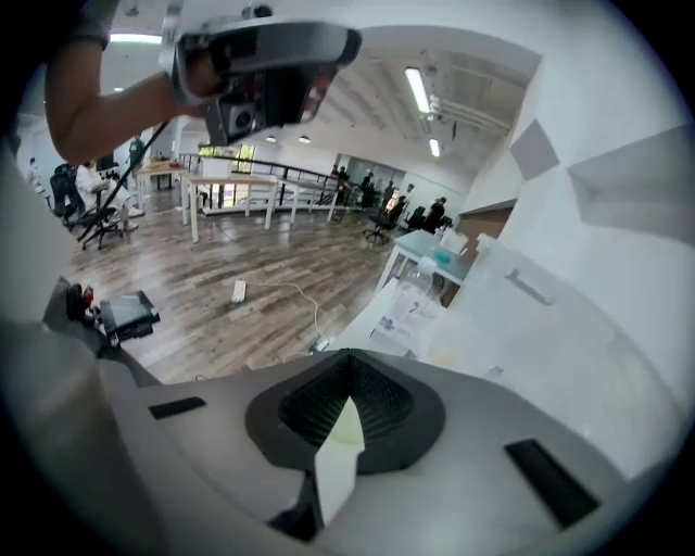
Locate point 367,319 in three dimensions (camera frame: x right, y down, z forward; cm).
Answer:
(4.1, 11.5, 40.3)

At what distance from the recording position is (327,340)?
3.914 ft

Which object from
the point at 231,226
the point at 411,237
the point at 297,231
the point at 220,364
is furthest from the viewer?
the point at 297,231

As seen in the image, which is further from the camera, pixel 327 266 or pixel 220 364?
pixel 327 266

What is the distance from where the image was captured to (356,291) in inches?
72.26

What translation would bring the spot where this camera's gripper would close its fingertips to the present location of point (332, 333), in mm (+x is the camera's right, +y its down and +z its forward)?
(-140, 425, 1151)

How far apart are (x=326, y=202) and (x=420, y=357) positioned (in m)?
5.091

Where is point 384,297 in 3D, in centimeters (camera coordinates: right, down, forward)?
(10.8, 7.3, 51.6)

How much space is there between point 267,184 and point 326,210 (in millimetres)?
2828

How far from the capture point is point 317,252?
7.599 feet

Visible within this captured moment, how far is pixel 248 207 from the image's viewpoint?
2.567m

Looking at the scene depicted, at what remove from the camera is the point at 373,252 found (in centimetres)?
302.4

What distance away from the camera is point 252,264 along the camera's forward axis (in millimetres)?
1628

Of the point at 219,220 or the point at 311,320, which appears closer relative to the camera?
the point at 311,320

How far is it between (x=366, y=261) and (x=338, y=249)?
0.502m

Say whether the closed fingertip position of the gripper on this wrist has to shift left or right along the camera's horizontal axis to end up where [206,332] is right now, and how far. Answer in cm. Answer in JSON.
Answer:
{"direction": "left", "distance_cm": 98.7}

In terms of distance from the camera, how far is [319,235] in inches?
113.96

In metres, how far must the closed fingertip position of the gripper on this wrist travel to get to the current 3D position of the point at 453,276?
1.194

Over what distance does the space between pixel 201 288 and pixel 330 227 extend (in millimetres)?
2701

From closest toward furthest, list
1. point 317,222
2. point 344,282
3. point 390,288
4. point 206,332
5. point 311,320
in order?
point 390,288, point 206,332, point 311,320, point 344,282, point 317,222

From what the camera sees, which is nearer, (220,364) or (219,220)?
(220,364)

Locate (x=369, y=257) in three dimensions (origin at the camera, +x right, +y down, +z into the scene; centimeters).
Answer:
(31.4, -27.7, 276.0)

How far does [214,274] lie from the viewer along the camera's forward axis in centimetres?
130.9

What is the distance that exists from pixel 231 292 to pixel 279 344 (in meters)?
0.662

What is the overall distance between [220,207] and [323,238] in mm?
1991

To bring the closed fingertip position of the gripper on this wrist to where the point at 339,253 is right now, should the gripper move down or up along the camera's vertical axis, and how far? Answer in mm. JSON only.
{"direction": "up", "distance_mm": 372}

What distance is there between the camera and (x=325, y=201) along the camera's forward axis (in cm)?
470.8
